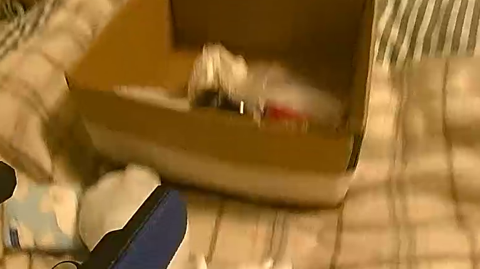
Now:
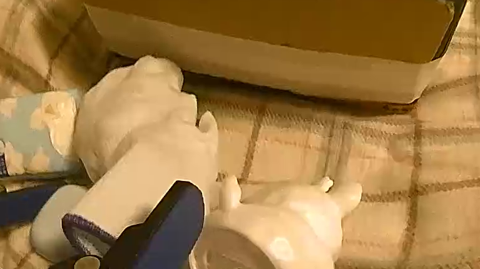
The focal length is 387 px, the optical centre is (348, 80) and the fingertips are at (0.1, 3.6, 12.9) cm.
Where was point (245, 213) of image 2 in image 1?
out of view
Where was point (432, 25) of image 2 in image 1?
[341, 154]
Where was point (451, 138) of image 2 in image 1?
[364, 230]
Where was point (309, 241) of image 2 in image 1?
out of view
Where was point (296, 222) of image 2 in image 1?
out of view
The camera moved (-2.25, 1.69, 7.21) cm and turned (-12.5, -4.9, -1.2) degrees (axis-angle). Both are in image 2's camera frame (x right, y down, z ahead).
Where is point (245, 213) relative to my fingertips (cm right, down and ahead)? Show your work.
Match in image 1: out of view, so can't triangulate
Depth: about 11.2 cm
Right of the camera: about -3.2 cm
Down from the camera: about 4.1 cm
From the fingertips = (right, down, depth) - fingertips = (-3.2, 4.1, 11.2) - (0.1, 3.6, 12.9) = (-3.3, 0.5, -1.7) cm
Would closing now pinch that exact spot? maybe
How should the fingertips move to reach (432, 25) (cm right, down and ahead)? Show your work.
Match in image 1: (341, 154)
Lens distortion: small
Corrected for the turn = (341, 154) rotated by (12.5, 4.9, 1.2) degrees = (373, 69)
Parallax in x = 373 - 432 = -59 px
Pixels from centre = 373 - 348 = 25 px
Depth = (focal length * move right - pixels from centre * move ahead) / parallax = (387 * (-2.25) - 25 * 7.21) / (-59) = (-870.75 - 180.25) / (-59) = -1051 / (-59) = 17.8 cm
Right of the camera: about 4.0 cm
Down from the camera: about -2.6 cm
From the fingertips = (right, down, depth) - fingertips = (4.0, -2.6, 17.8) - (0.1, 3.6, 12.9) = (3.9, -6.2, 4.9) cm
Would closing now pinch that exact spot? no
